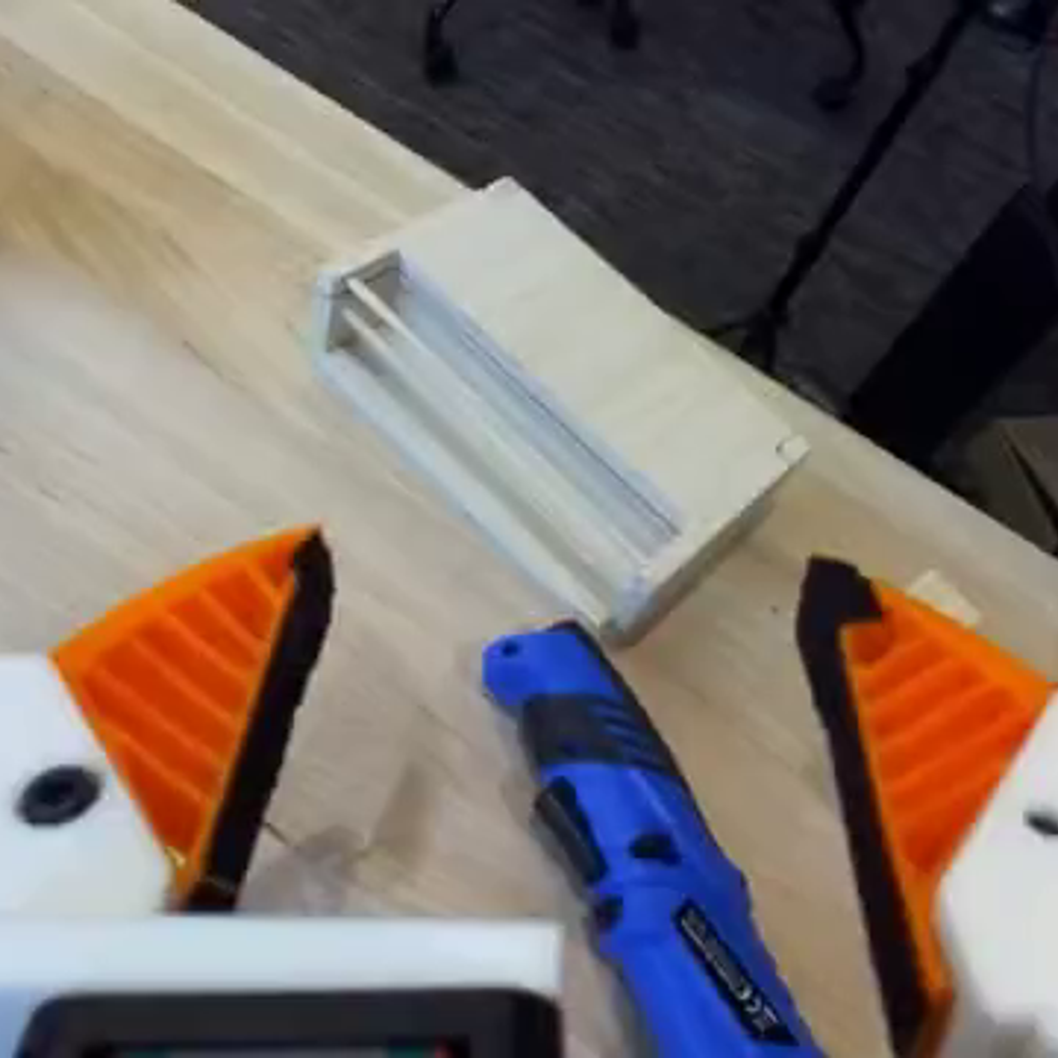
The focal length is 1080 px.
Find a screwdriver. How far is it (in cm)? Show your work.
Location: (624, 824)
Edge pixels: (579, 884), (707, 826)
Size in pixels = √((707 - 579)² + (884 - 826)²) = 141 px
Actual size ≈ 4.6 cm
Depth = focal length × actual size / size in pixels = 1080 × 4.6 / 141 = 35.2 cm
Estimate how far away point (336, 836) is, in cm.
36.0
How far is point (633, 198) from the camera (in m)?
1.97
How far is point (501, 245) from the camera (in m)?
0.46
